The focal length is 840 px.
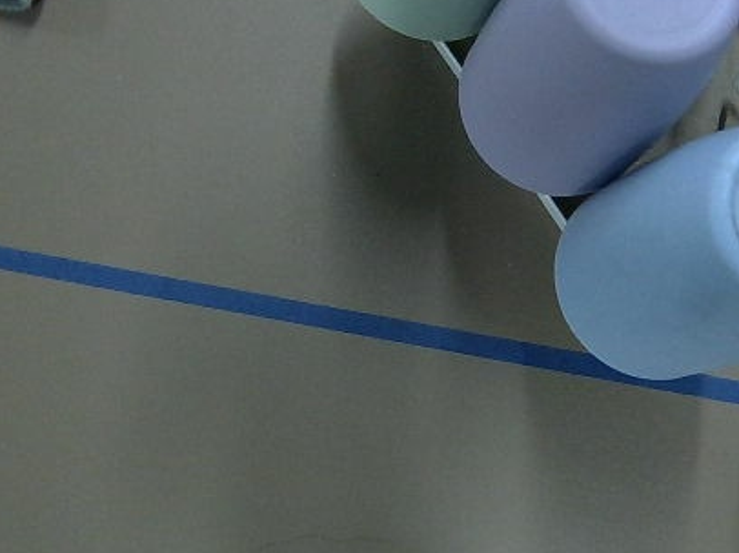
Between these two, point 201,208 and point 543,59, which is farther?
point 201,208

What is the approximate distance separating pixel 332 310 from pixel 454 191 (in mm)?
76

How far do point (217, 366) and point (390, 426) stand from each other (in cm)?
8.1

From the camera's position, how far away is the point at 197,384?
0.38 meters

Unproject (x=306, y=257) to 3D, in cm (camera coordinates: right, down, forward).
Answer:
(-2.8, -0.9, 38.1)

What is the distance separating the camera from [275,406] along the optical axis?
0.38 meters

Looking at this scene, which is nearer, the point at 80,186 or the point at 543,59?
the point at 543,59

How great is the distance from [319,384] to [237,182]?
99 mm

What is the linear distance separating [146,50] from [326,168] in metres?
0.10

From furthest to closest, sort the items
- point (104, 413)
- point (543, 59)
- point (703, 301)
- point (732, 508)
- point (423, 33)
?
point (104, 413) → point (732, 508) → point (423, 33) → point (543, 59) → point (703, 301)

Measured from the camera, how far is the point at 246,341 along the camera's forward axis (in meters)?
0.38

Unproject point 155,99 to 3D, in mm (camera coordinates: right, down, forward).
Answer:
(-98, -82, 394)

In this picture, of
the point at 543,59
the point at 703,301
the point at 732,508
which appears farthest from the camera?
the point at 732,508

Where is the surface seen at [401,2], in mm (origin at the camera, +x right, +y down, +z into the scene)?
(12, -100, 304)

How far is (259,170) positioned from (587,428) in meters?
0.19

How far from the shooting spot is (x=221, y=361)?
1.248 ft

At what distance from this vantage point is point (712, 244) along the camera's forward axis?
211 millimetres

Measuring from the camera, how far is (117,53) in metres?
0.40

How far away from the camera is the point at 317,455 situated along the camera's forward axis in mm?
373

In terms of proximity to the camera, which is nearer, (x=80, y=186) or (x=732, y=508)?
(x=732, y=508)

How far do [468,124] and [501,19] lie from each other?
0.189 ft

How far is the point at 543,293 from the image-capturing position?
14.59 inches

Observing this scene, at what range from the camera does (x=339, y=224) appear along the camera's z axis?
382 mm
